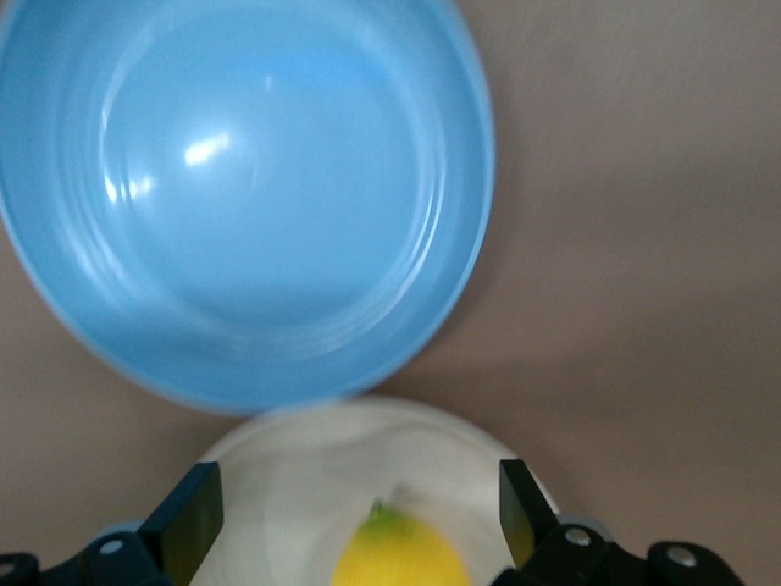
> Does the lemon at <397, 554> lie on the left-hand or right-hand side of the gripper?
right
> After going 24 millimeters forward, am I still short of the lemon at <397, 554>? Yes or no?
Yes
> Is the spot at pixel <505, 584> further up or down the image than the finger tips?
Down
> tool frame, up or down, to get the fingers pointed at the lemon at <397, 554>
Down
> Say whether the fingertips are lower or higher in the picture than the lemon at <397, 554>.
Higher
